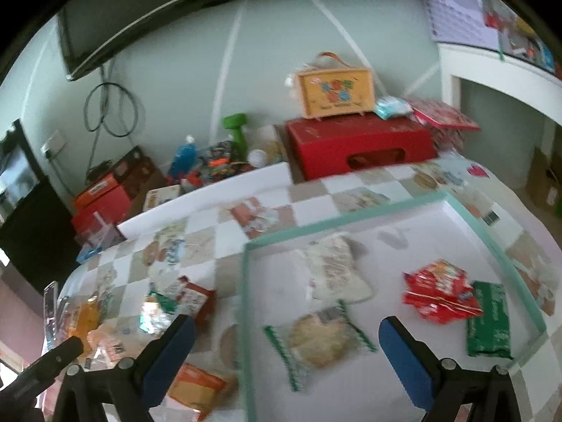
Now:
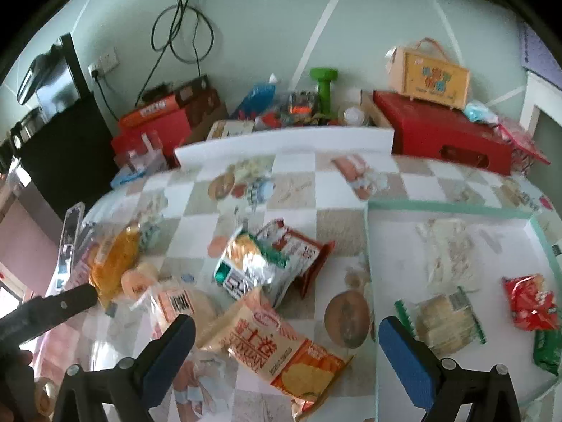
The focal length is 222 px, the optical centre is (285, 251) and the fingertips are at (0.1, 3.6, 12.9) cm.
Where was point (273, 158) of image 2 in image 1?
[186, 220]
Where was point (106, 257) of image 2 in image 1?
[76, 323]
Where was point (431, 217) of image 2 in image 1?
[312, 239]
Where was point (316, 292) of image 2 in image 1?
[214, 328]
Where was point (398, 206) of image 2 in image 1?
[275, 239]
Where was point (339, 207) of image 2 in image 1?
[233, 253]
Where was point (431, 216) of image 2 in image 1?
[312, 238]
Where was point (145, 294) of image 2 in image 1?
[100, 346]
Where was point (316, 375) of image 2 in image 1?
[199, 390]
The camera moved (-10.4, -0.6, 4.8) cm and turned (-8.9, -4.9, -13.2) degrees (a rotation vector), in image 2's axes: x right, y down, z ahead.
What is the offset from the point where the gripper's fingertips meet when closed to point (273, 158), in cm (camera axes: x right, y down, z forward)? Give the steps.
Same point in image 1: (186, 220)
Lens distortion: too large to triangulate
Depth by eye ≈ 32.0 cm
Right of the camera ≈ -1.8 cm
Down from the camera ≈ -14.2 cm
From the fingertips = (right, down, depth) − fingertips = (-1.8, -14.2, 32.0) − (0.1, 3.6, 12.9) = (-1.9, -17.8, 19.1) cm
Between the fingers? no
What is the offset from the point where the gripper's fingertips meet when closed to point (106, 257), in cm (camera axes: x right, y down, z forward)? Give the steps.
Same point in image 1: (76, 323)
Lens distortion: too large to triangulate
Depth by eye ≈ 20.9 cm
Right of the camera ≈ -22.2 cm
Down from the camera ≈ 0.7 cm
From the fingertips = (right, down, depth) − fingertips = (-22.2, 0.7, 20.9) − (0.1, 3.6, 12.9) = (-22.3, -2.9, 8.0) cm
Between the fingers? no
